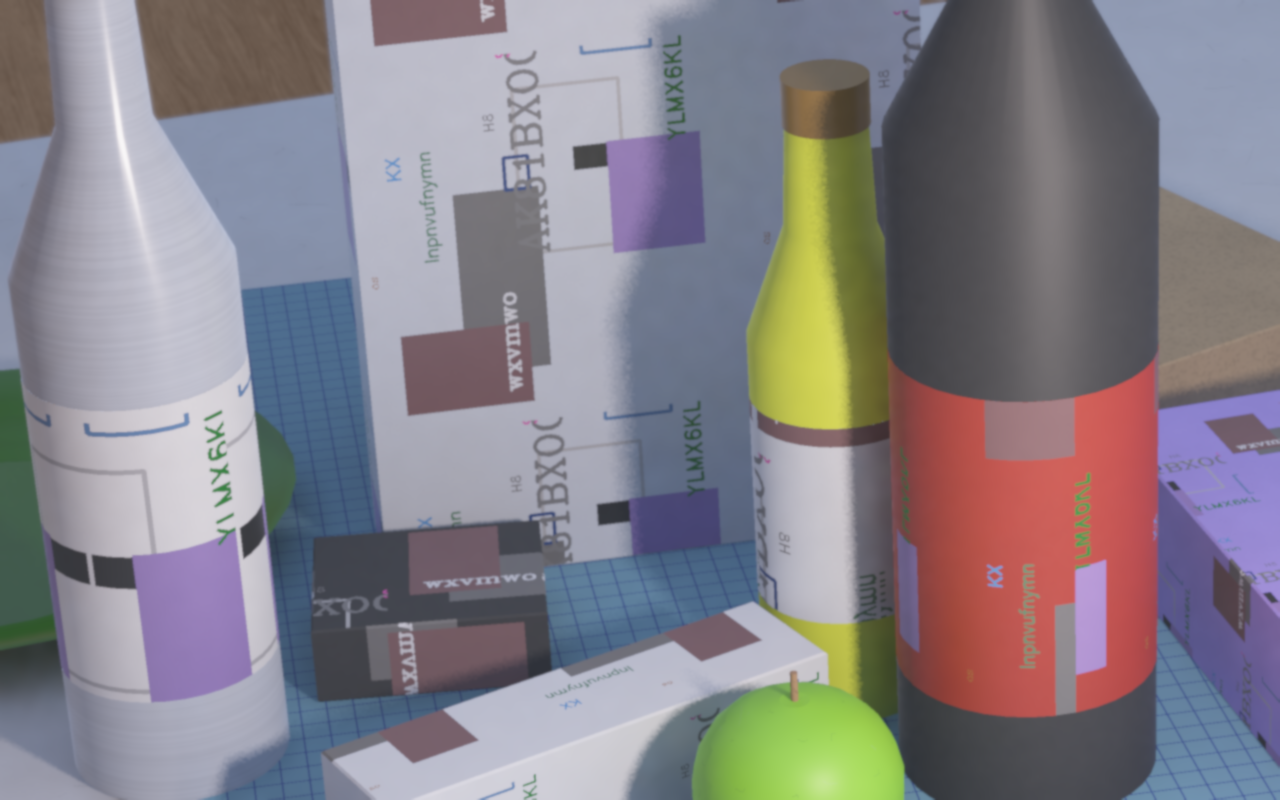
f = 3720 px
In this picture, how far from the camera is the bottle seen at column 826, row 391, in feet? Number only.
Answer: 4.1
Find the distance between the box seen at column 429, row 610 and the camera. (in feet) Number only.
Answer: 4.4
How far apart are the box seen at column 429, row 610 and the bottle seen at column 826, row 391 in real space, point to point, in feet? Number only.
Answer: 0.6
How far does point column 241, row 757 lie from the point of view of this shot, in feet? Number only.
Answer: 4.2
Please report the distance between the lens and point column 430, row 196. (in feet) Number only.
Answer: 4.4
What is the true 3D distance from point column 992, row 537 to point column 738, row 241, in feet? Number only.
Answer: 0.7
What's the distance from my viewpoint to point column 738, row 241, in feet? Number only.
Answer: 4.5
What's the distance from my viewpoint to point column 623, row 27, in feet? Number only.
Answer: 4.4
